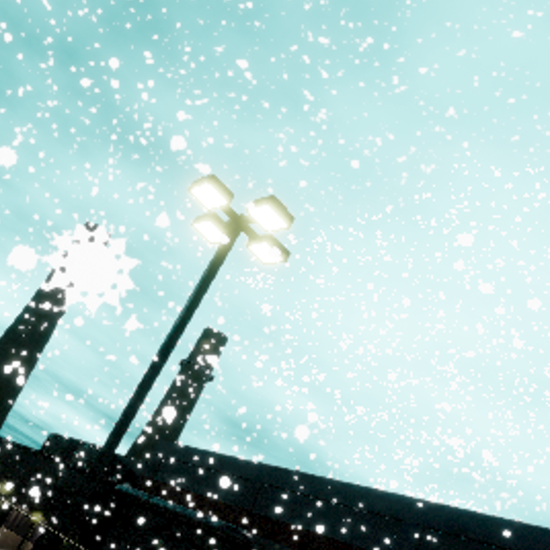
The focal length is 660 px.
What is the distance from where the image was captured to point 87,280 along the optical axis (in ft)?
4.05

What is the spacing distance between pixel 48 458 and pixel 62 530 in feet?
135

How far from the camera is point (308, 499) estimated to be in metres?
30.4

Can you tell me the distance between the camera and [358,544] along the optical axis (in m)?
27.3

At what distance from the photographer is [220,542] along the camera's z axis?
3039cm

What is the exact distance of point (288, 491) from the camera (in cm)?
3143

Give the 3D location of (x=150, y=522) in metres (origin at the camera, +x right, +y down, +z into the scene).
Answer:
(-7.19, 14.10, 35.93)

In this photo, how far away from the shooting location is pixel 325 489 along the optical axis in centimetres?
2985

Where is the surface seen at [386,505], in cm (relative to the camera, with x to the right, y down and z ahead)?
(416, 936, 2748)

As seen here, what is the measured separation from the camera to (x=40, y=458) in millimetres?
48745

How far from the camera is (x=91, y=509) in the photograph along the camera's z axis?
39568 mm

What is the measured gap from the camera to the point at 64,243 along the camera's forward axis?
1.23m

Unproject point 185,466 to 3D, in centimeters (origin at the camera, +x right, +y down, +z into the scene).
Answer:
(-538, 1120, 3729)

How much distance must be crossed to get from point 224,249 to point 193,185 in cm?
139
